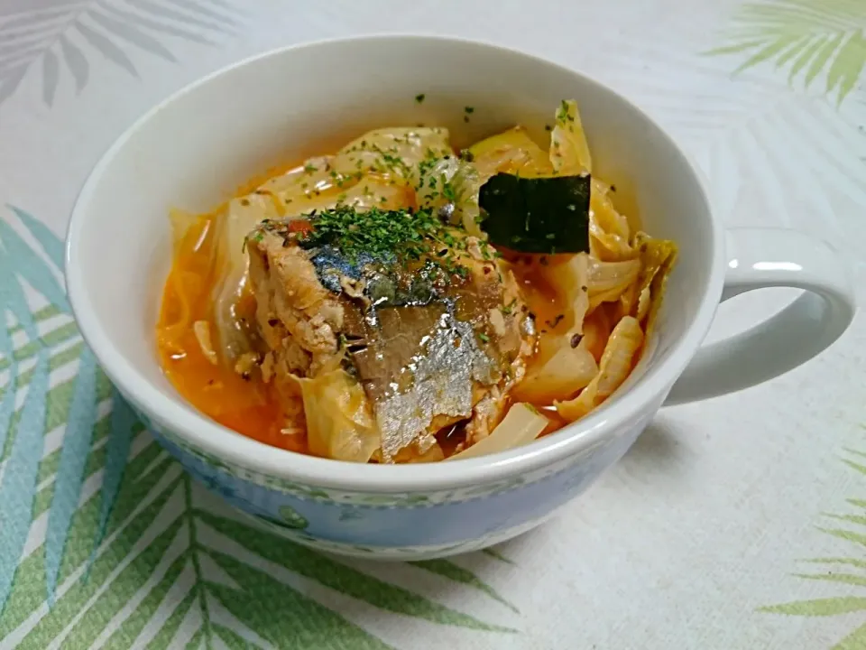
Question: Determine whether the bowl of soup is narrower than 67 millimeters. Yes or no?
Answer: no

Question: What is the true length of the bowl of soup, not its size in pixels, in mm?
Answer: 142 millimeters

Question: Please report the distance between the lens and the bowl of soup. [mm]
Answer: 203 millimeters

